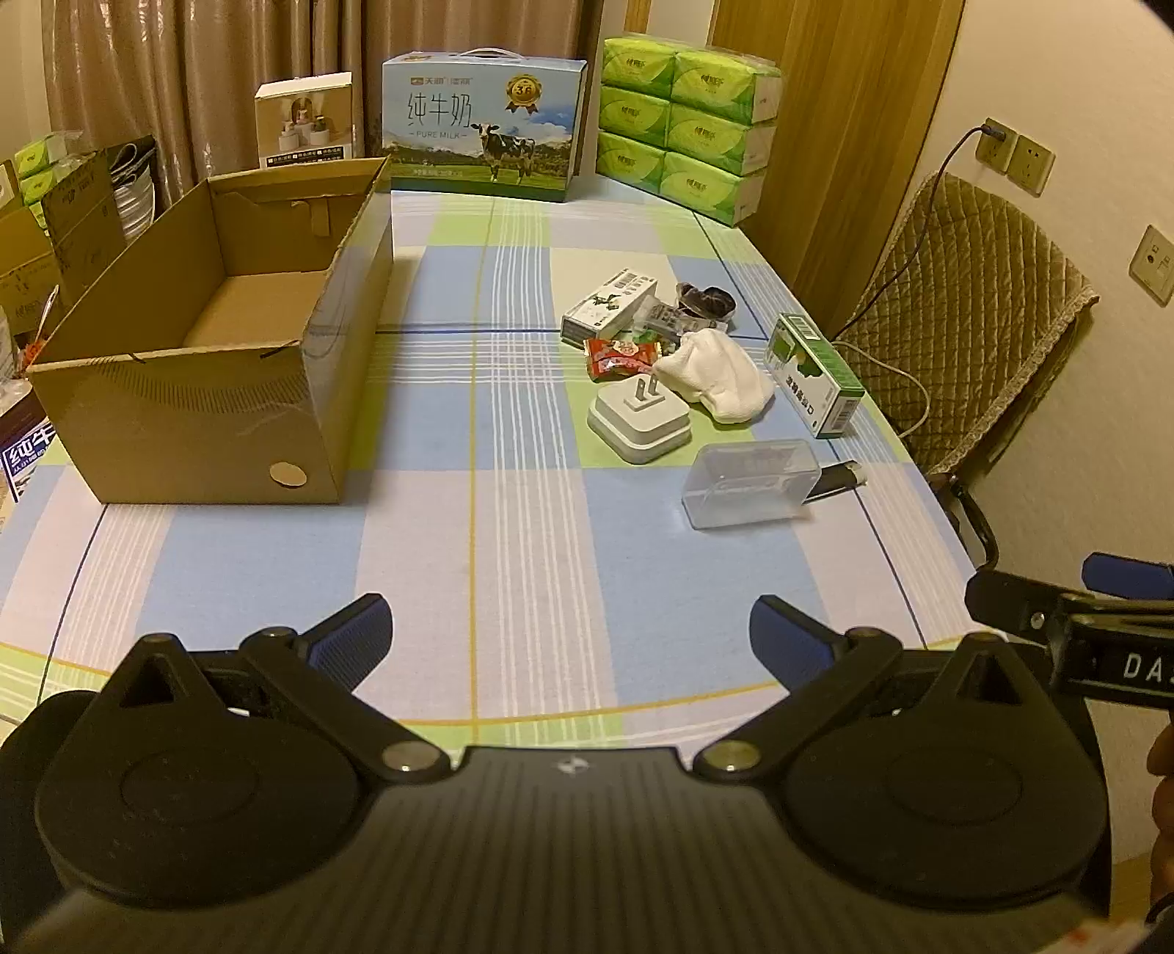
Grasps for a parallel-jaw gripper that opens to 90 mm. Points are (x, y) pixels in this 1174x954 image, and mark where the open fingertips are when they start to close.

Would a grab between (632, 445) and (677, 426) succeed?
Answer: No

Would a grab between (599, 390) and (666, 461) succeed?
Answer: Yes

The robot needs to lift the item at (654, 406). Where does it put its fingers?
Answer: [[586, 398], [694, 439]]

